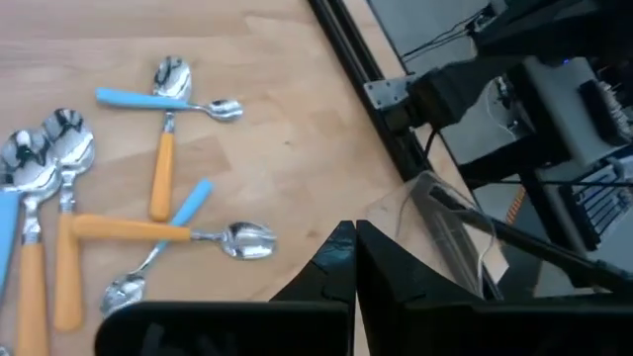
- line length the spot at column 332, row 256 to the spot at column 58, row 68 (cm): 38.0
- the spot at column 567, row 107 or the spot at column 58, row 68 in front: spot at column 58, row 68
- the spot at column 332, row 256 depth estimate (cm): 7.6
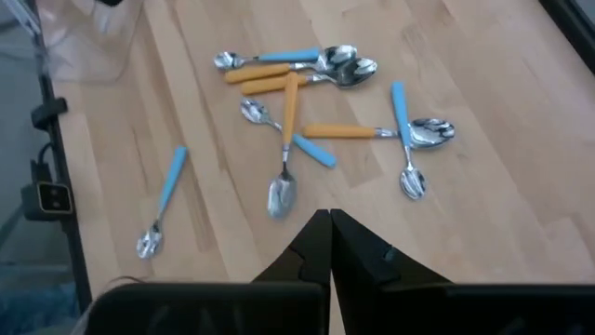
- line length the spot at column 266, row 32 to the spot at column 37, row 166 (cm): 37.8
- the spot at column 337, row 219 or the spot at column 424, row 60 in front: spot at column 337, row 219
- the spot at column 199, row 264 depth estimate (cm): 39.1
